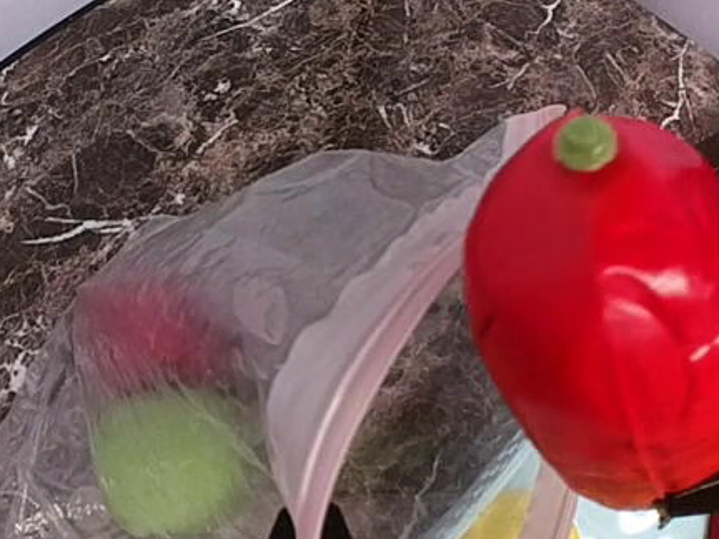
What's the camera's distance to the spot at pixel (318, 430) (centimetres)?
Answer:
around 8.1 centimetres
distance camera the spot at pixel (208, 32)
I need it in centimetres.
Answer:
around 45.0 centimetres
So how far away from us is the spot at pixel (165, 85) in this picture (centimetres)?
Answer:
around 41.8 centimetres
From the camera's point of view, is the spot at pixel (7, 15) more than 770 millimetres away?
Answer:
no
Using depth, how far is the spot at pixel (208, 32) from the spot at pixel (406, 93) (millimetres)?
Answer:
around 179 millimetres
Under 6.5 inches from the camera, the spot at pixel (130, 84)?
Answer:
no
